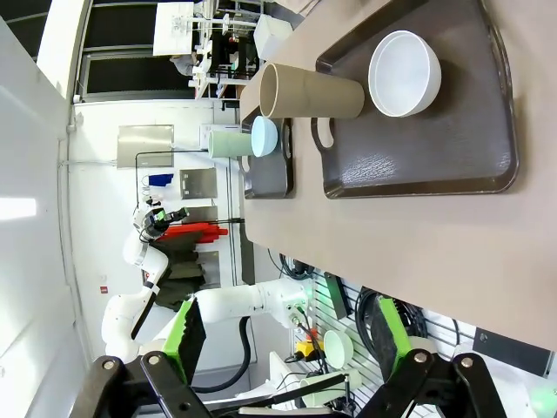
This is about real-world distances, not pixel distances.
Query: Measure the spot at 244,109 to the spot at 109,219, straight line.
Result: Just about 3.62 metres.
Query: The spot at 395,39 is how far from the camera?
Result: I'd estimate 0.35 metres.
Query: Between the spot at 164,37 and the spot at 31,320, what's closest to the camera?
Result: Closer: the spot at 31,320
